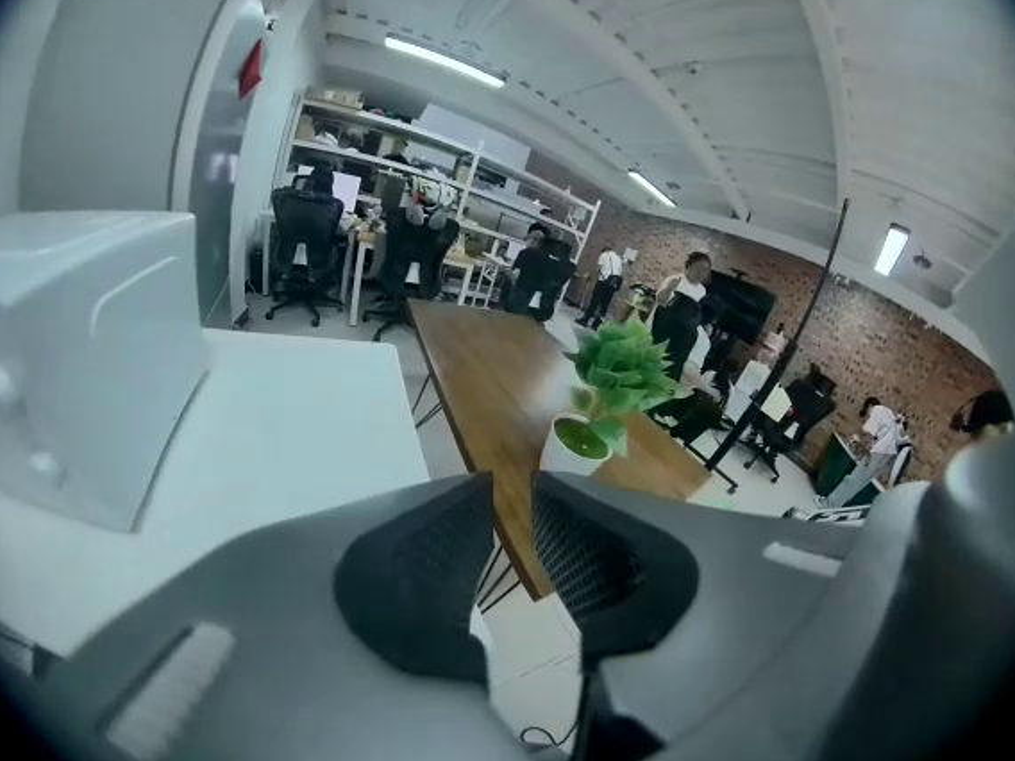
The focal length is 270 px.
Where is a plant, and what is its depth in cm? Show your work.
Pixel: (617, 359)
Edges: (586, 415), (650, 336)
Size in the image = √((650 - 586)² + (415 - 336)²) = 102 px
True size ≈ 14.7 cm
Depth = focal length × true size / size in the image = 270 × 14.7 / 102 = 38.9 cm
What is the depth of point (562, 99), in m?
2.632
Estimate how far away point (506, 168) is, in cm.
298.0
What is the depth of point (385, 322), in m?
2.318
